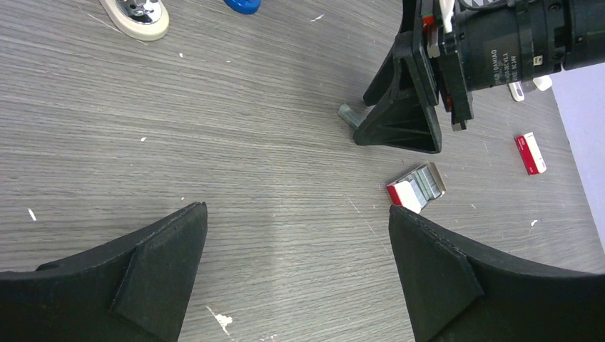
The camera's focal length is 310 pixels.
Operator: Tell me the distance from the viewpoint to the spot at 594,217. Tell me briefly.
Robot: 62.9 centimetres from the camera.
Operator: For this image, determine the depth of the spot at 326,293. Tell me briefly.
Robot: Approximately 23.9 centimetres.
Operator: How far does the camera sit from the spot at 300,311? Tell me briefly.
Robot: I'd estimate 22.4 centimetres.
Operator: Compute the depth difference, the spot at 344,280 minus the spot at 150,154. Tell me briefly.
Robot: by 5.7 centimetres
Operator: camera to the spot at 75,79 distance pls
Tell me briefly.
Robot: About 18.2 centimetres from the camera.
